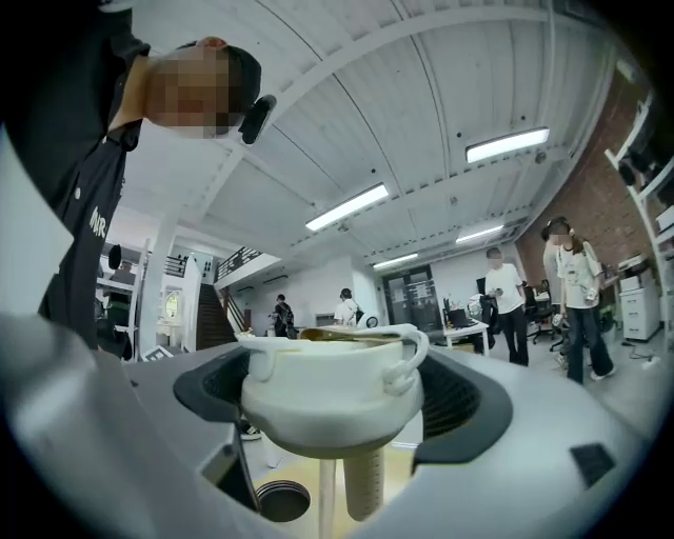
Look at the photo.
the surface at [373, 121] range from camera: 1.29 meters
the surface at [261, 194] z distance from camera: 2.14 meters
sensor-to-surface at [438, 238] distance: 3.78 meters
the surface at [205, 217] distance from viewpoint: 2.27 meters
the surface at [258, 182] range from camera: 1.92 meters
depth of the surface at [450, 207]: 2.71 meters
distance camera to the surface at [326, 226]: 3.20 meters
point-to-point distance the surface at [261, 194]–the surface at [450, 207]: 3.49 meters
